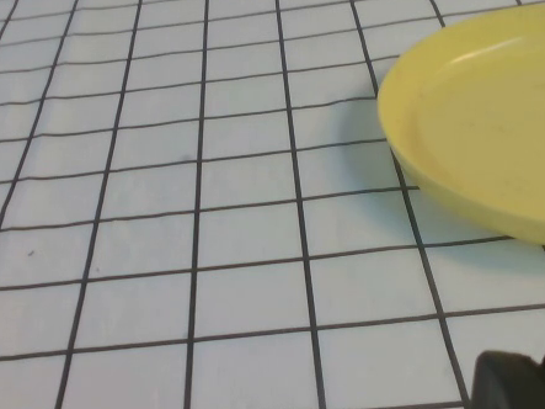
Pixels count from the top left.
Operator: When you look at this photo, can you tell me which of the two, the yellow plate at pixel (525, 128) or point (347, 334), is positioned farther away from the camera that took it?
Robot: the yellow plate at pixel (525, 128)
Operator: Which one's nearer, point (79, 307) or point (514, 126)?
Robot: point (79, 307)
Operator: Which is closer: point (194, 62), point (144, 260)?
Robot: point (144, 260)
